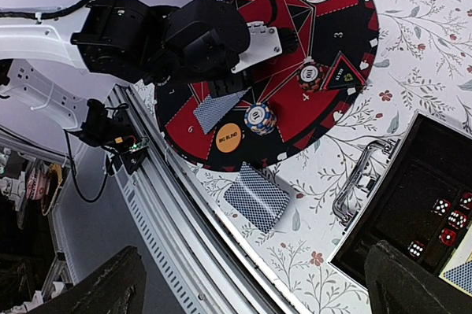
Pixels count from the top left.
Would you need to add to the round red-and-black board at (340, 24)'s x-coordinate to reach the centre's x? No
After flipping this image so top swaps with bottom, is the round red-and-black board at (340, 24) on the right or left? Right
